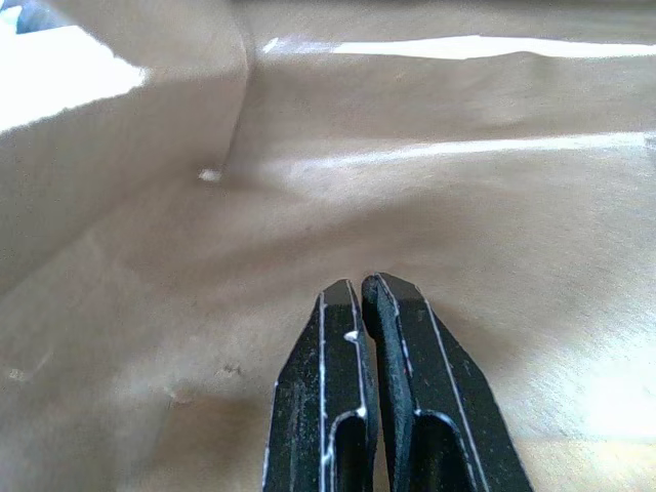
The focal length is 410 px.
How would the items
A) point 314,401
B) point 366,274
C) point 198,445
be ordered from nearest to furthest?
point 314,401
point 198,445
point 366,274

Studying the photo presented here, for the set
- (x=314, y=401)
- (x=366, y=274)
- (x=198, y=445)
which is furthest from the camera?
(x=366, y=274)

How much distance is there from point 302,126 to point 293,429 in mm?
88

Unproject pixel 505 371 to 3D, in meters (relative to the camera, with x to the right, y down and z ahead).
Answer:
(0.045, 0.031, 0.098)

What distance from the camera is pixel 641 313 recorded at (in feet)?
0.332

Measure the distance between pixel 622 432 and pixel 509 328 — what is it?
0.031 meters

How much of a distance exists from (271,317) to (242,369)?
0.016 metres

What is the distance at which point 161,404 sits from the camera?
0.310ft

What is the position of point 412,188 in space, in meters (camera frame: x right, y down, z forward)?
(0.028, -0.018, 0.126)

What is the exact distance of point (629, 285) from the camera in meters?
0.106

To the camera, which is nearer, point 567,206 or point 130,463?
point 130,463

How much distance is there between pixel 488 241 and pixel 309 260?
53 mm

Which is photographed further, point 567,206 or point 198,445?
point 567,206

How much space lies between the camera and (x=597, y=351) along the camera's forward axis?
10.0cm

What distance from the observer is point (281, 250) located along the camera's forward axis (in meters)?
0.122

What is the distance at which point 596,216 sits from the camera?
119 millimetres

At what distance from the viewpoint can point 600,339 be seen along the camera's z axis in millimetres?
101

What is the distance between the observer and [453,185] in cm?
12.5

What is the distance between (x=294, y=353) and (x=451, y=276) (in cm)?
5.5

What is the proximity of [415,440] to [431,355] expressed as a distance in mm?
14

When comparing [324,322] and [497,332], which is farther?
[497,332]

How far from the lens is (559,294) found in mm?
110

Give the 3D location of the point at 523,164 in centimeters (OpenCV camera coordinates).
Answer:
(6.4, -2.6, 12.8)
